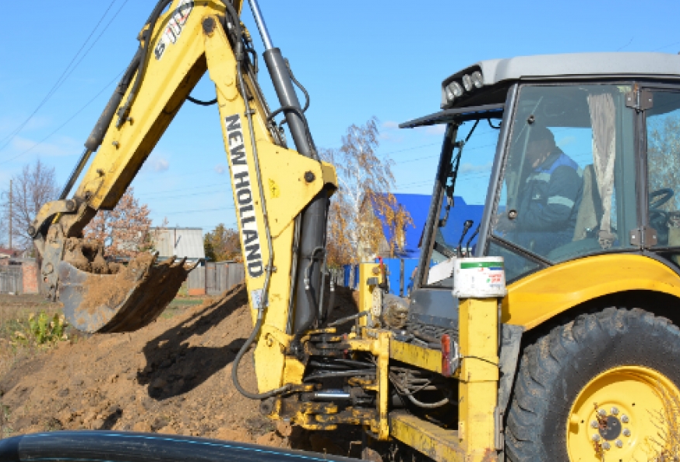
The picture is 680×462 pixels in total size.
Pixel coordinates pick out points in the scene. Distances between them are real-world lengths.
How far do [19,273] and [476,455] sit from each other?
42.8 metres

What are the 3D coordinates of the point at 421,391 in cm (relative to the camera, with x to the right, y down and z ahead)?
(57, 112, 530)

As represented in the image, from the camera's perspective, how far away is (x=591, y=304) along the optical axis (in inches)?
174

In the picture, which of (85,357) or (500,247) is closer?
(500,247)

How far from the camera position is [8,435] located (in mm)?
8633

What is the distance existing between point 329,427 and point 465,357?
161 centimetres

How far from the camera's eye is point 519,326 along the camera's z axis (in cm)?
413

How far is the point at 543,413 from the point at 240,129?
3.32 meters

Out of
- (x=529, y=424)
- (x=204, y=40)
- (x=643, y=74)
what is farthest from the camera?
(x=204, y=40)

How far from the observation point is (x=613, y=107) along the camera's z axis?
4.85m

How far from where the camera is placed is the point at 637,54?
488cm

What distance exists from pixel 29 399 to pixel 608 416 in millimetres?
8027

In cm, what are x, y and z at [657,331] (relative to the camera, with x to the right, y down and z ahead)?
(181, 57, 438)

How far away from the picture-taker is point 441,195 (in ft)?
20.0

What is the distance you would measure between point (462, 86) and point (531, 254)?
1329mm

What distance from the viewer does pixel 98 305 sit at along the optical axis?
22.5ft

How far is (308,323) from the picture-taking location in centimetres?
589

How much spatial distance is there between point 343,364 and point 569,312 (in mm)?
2028

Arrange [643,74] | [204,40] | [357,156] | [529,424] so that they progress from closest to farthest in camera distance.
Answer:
[529,424], [643,74], [204,40], [357,156]

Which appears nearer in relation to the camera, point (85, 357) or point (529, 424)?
point (529, 424)

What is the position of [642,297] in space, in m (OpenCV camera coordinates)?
(1.79, 0.39, 4.56)

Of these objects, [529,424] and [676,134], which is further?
[676,134]

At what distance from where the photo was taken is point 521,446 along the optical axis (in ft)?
13.4
